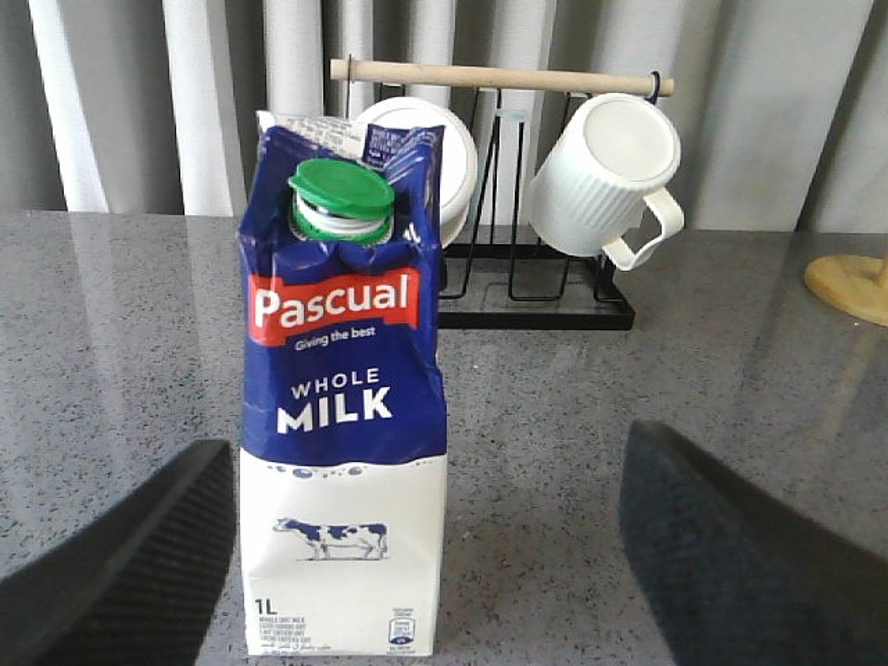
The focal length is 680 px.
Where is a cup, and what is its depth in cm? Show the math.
Pixel: (615, 156)
Endpoints: (574, 255), (664, 114)
Span in the image = sqrt((664 - 574)**2 + (255 - 114)**2) = 167 px
Actual span ~ 11.5 cm
Distance from the camera = focal length * actual span / span in the image = 680 * 11.5 / 167 = 46.8 cm
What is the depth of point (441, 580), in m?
0.31
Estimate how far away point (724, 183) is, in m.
0.70
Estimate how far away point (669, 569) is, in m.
0.09
